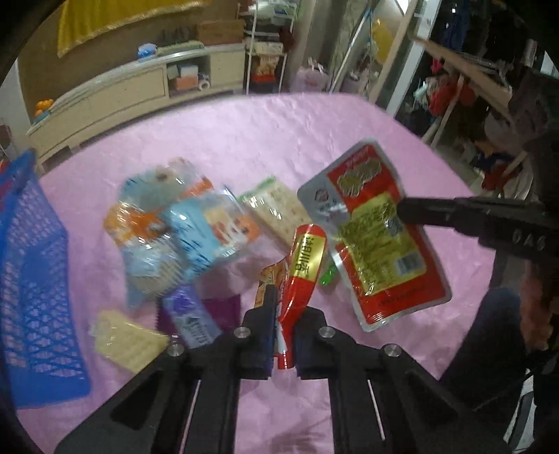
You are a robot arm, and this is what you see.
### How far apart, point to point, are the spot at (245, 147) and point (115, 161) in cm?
20.7

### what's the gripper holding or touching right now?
a shiny red and gold packet

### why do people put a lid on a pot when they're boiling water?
the lid traps heat and steam, so the water boils faster and uses less energy.

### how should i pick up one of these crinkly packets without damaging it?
pinch it lightly by a sealed edge so you don't crush what's inside or pop it open.

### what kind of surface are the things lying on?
they're spread out on a pale pink surface.

